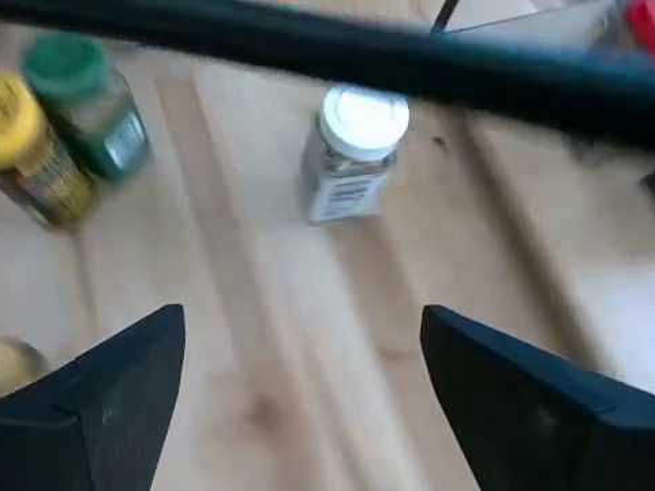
Which direction, right or left, must x grow across the image so that the green-lidded jar at pixel [81, 87] gets a larger x than the white-lidded jar at pixel [362, 122]?
left
In the camera view, does sliding the white-lidded jar at pixel [362, 122] away from the green-lidded jar at pixel [81, 87] mean moving it left or right?
right
